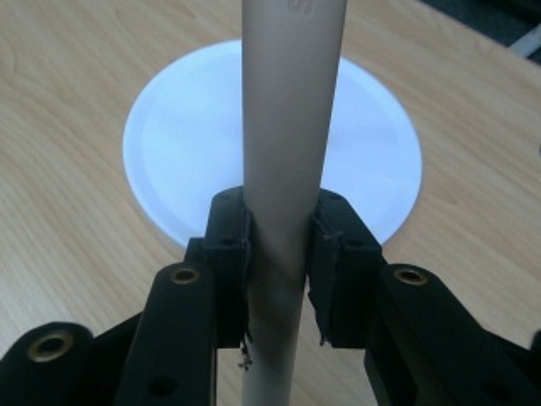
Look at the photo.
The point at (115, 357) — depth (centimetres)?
I'd estimate 6.4 centimetres.
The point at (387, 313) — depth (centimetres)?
I'd estimate 7.0 centimetres.
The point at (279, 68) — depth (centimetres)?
I'd estimate 6.9 centimetres.
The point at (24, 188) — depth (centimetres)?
I'd estimate 23.1 centimetres.
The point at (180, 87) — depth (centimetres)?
I'd estimate 27.6 centimetres.
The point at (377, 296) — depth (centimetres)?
I'd estimate 7.6 centimetres.
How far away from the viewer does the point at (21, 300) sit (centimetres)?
The depth is 19.5 centimetres.
